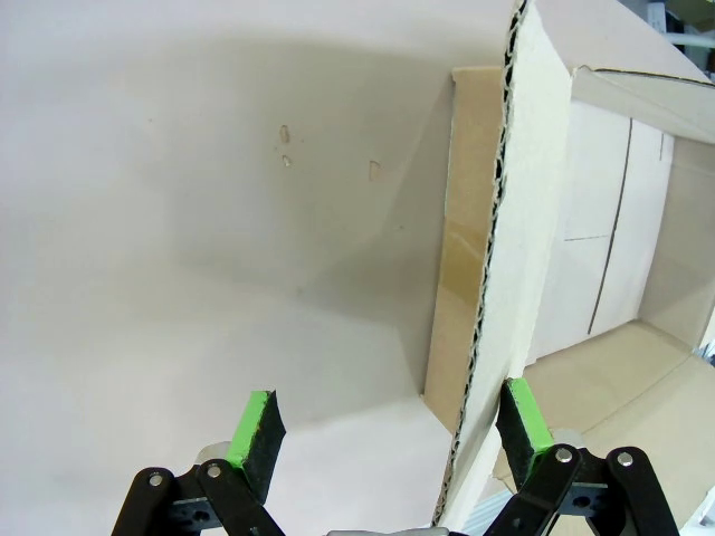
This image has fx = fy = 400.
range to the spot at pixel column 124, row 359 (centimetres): 21.0
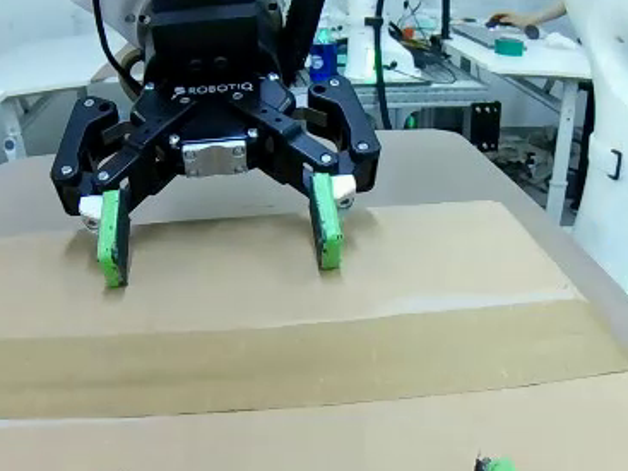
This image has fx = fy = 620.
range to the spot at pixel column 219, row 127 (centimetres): 28.2
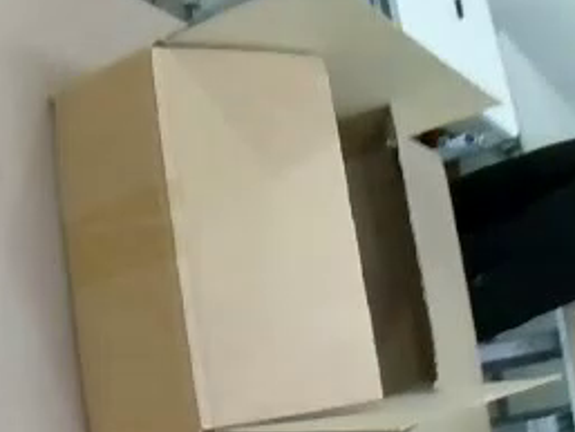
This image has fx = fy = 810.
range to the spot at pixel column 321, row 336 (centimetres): 56.7
